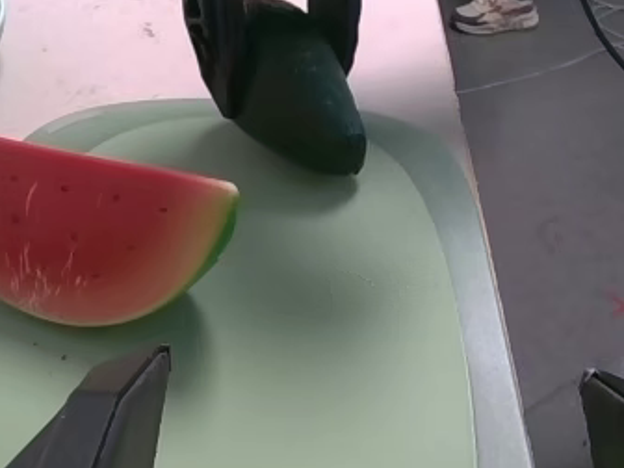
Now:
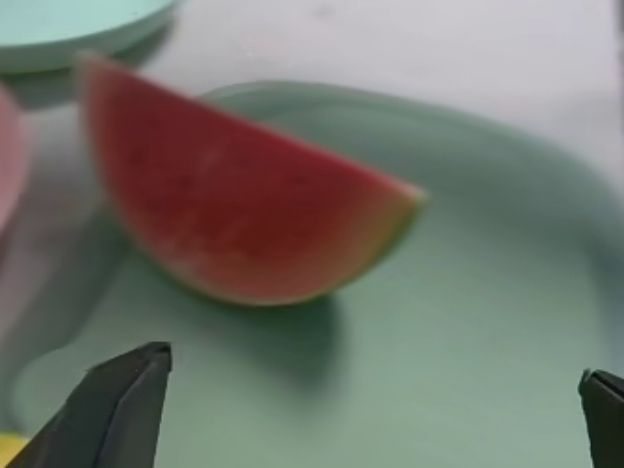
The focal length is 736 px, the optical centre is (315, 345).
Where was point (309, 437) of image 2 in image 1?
[185, 439]
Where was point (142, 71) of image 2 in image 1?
out of view
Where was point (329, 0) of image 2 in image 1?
[151, 17]
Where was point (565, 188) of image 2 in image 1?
[400, 157]
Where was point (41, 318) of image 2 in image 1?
out of view
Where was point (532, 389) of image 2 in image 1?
[391, 350]
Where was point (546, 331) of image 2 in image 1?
[399, 293]
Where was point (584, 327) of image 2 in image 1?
[433, 283]
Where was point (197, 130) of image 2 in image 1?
[12, 168]
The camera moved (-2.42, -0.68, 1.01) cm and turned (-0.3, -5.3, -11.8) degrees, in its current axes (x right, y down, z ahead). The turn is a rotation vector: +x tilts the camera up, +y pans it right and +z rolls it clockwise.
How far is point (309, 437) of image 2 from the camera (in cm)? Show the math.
Same point in image 1: (185, 439)
Lens distortion: small
Without the rotation = (185, 439) rotated by (0.3, 5.3, 11.8) degrees = (238, 413)
Parallax in x = 238 − 309 = -71 px
Pixels from centre = 238 − 315 = -77 px
Depth = (focal length × move right − pixels from centre × move ahead) / parallax = (736 × (-2.42) − (-77) × 1.01) / (-71) = (-1781.12 − (-77.77)) / (-71) = -1703.35 / (-71) = 24.0 cm
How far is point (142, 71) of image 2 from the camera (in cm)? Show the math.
Same point in image 1: out of view, so can't triangulate
Estimated depth ≈ 36.0 cm
